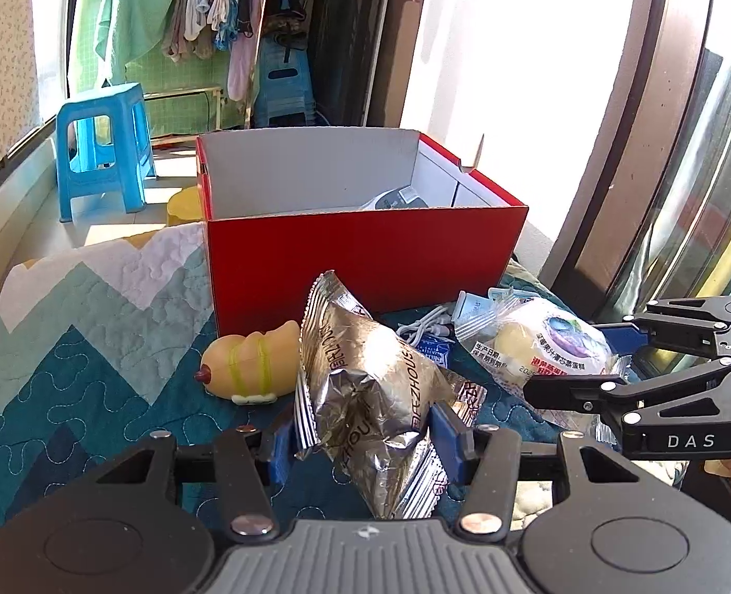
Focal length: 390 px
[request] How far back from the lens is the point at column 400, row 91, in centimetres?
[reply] About 172.8 cm
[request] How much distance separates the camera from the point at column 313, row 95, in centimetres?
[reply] About 209.2 cm
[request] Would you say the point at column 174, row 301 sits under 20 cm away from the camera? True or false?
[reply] False
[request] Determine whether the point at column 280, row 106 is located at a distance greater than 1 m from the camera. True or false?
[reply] True
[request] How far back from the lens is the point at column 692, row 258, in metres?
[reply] About 0.578 m
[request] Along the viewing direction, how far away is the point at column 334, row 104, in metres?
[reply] About 1.901 m
